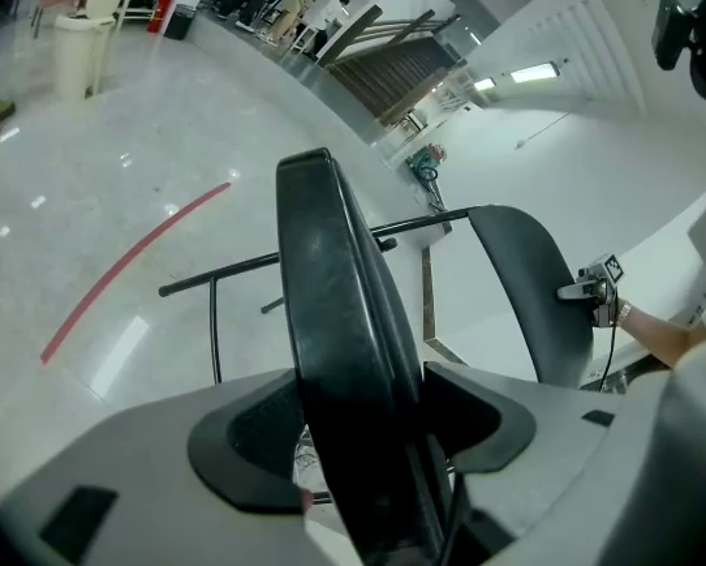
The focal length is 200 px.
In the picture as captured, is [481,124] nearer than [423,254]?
No

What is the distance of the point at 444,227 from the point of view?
188.7cm

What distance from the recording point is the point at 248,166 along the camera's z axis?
2.798 feet

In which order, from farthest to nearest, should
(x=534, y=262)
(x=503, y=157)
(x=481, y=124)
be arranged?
(x=481, y=124) > (x=503, y=157) > (x=534, y=262)

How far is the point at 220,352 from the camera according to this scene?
20.57 inches

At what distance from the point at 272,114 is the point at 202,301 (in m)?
1.503

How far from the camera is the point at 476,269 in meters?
1.297

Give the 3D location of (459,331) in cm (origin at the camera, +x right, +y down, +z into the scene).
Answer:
(69.0, 32.8, 117.3)

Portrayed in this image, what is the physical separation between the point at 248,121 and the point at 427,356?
196.6cm

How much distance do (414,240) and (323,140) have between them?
127.4cm

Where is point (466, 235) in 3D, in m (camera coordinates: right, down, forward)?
(1.021, -0.421, 1.571)

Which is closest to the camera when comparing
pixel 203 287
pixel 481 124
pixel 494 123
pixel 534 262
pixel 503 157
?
pixel 534 262

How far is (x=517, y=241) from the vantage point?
32.4 centimetres

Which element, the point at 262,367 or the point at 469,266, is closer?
the point at 262,367

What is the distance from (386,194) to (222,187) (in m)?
1.338

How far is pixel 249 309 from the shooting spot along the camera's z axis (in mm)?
639

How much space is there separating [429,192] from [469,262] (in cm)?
145.6

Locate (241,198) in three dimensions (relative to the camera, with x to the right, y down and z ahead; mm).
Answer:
(-499, -368, 770)

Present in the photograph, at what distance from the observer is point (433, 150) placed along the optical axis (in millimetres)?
2089

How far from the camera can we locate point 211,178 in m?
0.690

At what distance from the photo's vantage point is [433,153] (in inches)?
82.51

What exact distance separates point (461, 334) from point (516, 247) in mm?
1037

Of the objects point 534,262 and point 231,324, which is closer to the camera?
point 534,262
